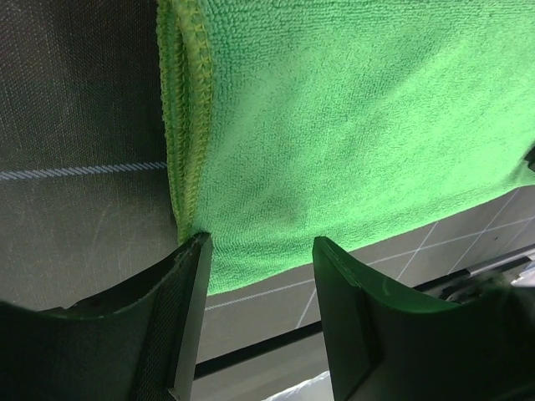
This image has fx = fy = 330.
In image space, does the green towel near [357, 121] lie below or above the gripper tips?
above
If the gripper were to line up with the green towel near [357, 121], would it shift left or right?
right
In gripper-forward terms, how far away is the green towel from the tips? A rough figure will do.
about 34 mm
